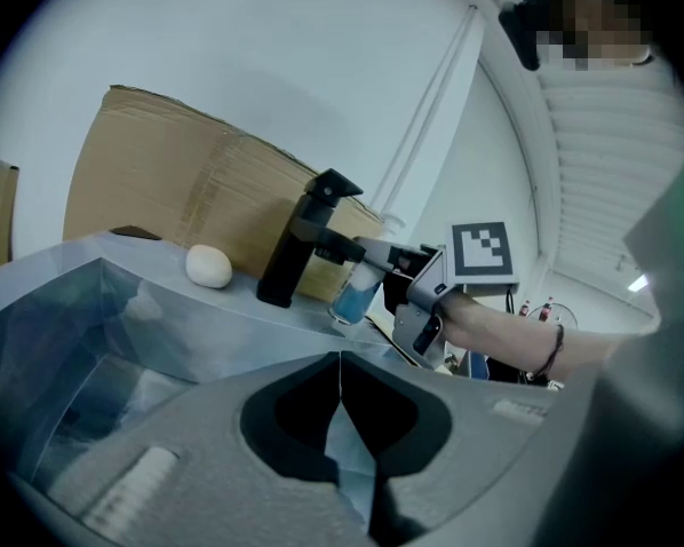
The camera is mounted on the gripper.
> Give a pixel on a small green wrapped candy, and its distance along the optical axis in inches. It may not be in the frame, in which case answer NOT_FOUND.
NOT_FOUND
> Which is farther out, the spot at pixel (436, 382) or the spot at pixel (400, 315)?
the spot at pixel (400, 315)
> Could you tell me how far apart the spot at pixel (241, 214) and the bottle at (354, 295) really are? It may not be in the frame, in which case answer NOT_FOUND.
8.0 inches
